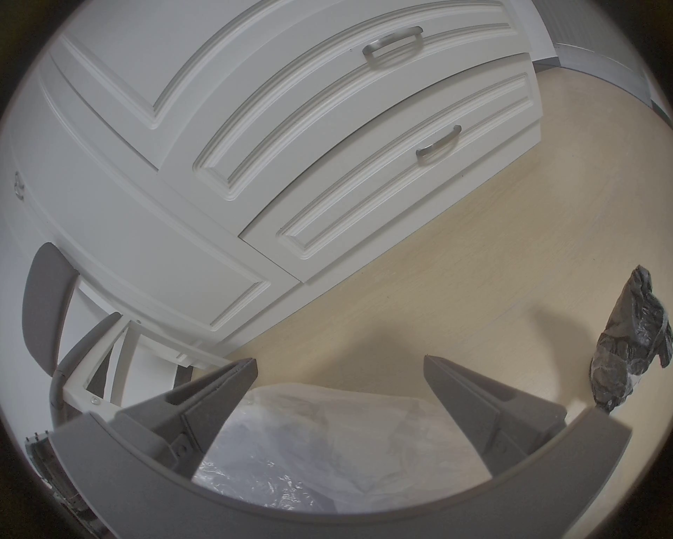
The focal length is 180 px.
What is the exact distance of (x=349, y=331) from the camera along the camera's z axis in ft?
1.239

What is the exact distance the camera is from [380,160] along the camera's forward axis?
276 millimetres

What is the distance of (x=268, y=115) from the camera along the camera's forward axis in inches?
7.64

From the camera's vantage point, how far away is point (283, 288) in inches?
17.06

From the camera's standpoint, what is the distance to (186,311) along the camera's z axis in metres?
0.420

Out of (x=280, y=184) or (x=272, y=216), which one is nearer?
(x=280, y=184)

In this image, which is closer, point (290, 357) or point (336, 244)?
point (336, 244)

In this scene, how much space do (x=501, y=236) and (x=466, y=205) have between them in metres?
0.120

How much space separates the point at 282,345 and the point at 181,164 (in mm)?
476

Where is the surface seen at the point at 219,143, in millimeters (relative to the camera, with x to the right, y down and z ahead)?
(-170, -183, 202)

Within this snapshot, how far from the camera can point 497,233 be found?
0.278 meters

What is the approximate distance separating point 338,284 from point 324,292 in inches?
1.66

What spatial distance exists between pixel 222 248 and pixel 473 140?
547mm

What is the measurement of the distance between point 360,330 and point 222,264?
1.060 feet

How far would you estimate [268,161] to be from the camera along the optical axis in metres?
0.238

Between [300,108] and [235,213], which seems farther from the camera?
[235,213]

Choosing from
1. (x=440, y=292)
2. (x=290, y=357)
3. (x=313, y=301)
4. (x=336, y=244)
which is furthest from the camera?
(x=313, y=301)

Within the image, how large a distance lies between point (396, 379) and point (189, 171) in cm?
47.4

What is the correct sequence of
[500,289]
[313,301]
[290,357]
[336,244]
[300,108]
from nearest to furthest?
[300,108], [500,289], [336,244], [290,357], [313,301]

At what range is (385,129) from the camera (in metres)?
0.239

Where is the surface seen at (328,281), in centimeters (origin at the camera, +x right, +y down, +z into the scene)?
(-2.0, 2.9, 45.9)

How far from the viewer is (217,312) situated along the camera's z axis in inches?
17.55

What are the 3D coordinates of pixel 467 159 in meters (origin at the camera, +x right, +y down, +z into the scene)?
(0.269, -0.227, 0.287)
